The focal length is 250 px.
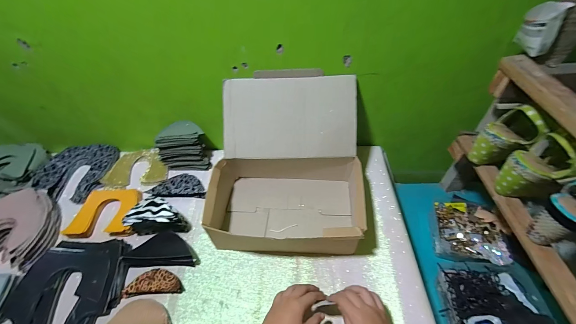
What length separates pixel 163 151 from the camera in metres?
0.694

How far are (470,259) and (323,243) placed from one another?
0.362m

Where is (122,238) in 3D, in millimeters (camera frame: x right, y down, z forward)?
(-384, 177, 584)

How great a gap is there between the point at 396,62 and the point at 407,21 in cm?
8.6

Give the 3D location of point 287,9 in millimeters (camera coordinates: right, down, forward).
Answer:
(0, -312, 514)

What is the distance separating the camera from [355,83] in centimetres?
57.0

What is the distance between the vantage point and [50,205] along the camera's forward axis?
61.7 cm

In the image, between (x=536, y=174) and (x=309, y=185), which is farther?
(x=309, y=185)

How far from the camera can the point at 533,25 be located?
442 mm

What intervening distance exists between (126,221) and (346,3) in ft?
2.121

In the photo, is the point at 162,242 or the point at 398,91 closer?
the point at 162,242

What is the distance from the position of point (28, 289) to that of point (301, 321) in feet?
1.837

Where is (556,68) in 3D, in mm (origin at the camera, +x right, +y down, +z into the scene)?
(522, -182, 489)

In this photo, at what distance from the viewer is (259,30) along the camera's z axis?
535mm

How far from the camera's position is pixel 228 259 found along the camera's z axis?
0.562 metres

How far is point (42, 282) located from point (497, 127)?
0.978 metres

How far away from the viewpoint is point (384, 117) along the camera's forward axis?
0.684 metres

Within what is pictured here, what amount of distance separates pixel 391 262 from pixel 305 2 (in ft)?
1.843

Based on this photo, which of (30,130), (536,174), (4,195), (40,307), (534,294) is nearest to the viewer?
(536,174)

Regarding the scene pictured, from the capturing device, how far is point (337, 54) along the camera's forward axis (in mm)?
559

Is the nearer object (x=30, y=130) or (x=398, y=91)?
(x=398, y=91)

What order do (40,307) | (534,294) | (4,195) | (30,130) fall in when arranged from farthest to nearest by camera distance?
(30,130) → (4,195) → (534,294) → (40,307)

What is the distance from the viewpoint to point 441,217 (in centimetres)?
67.3
